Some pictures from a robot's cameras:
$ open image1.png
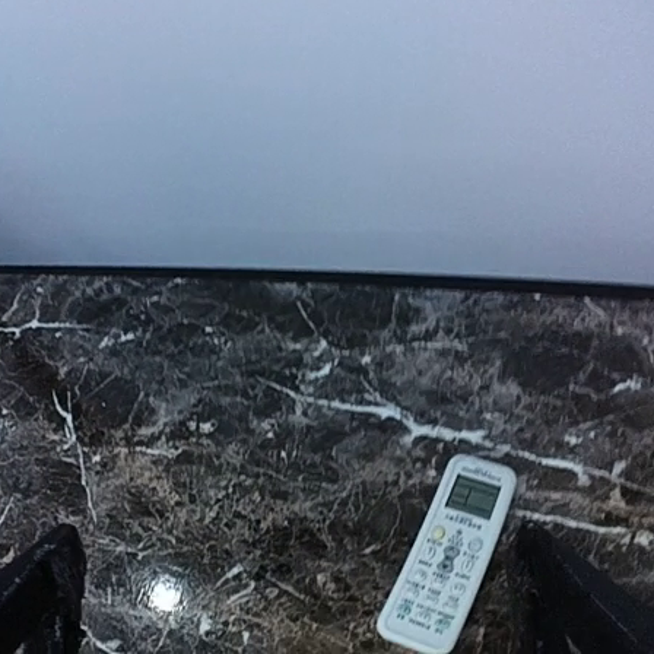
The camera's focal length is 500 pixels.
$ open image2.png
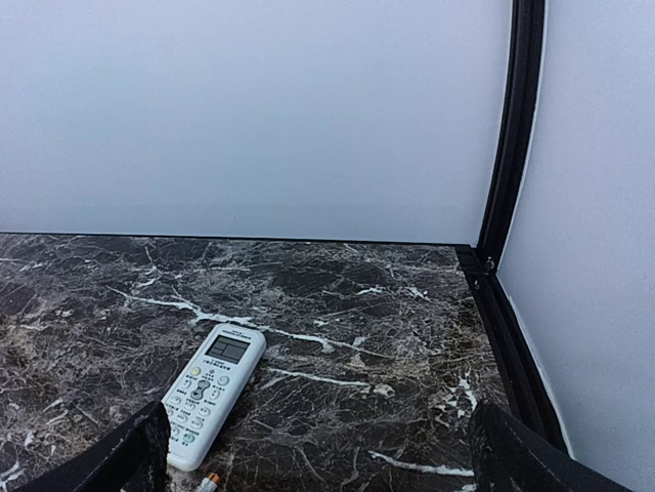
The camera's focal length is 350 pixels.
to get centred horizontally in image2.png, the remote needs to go right.
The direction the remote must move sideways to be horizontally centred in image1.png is left.
